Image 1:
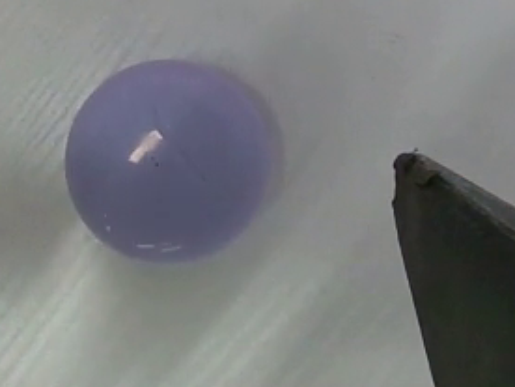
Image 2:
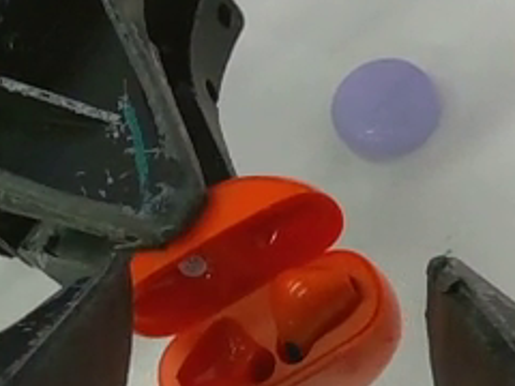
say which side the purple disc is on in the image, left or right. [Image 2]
Right.
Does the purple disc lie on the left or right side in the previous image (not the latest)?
Left.
